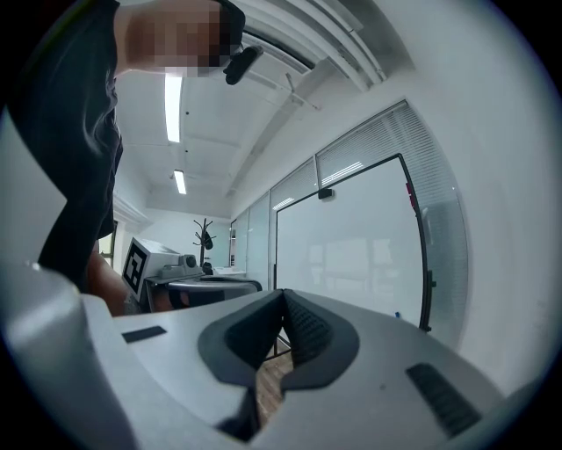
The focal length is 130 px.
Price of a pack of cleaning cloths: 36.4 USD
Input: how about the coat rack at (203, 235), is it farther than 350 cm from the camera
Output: nope
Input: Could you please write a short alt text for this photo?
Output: A fisheye view from a gripper shows a person in dark clothing standing in a bright room with white walls.
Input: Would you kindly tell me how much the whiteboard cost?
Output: I can't tell from the photo.
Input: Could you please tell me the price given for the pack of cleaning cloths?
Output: 36.4 USD
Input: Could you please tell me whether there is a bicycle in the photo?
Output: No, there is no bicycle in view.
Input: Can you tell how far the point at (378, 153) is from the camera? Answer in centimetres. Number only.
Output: 89
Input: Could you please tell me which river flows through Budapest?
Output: The Danube flows through Budapest.
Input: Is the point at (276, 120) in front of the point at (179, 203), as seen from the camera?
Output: yep
